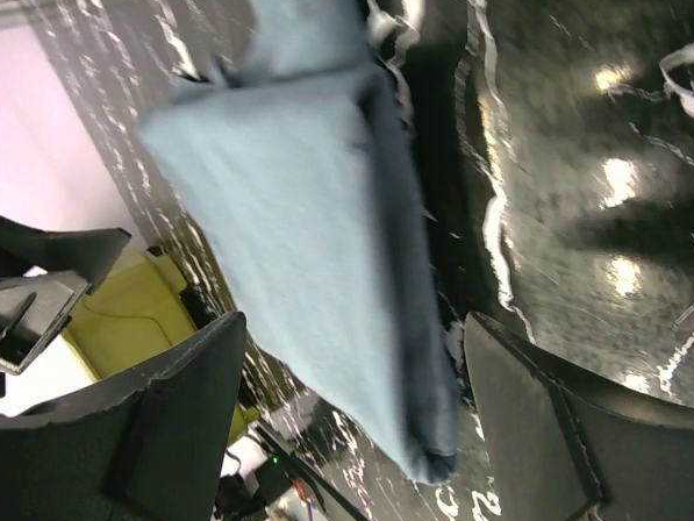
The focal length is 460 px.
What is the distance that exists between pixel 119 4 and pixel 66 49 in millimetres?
276

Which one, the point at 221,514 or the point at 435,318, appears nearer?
the point at 435,318

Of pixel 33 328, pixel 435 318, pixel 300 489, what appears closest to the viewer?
pixel 435 318

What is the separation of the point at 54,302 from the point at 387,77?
28.6 cm

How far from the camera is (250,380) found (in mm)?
683

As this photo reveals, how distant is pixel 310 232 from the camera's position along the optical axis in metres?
0.20

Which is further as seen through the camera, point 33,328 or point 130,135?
point 130,135

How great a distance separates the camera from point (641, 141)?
0.370ft

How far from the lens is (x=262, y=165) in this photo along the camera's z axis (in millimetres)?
205

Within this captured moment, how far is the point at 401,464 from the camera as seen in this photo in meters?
0.22

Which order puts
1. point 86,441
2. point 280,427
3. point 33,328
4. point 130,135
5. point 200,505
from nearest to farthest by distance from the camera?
point 86,441
point 200,505
point 33,328
point 130,135
point 280,427

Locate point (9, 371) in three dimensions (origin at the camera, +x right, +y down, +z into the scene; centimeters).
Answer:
(-23.5, 7.7, 32.0)

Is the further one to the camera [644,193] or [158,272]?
[158,272]

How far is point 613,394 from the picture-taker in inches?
3.08

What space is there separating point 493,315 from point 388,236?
0.06 meters

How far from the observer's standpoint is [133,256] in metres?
0.72

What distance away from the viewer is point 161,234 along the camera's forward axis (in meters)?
0.67

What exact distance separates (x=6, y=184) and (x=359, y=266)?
2.557 ft

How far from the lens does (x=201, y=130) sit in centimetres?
23.1

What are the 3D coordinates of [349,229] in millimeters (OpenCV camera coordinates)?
(1, -12, 177)

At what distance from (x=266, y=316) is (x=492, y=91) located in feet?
0.69

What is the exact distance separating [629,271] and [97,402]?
0.14m

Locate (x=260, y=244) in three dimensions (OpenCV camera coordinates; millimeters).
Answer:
(-49, -9, 261)
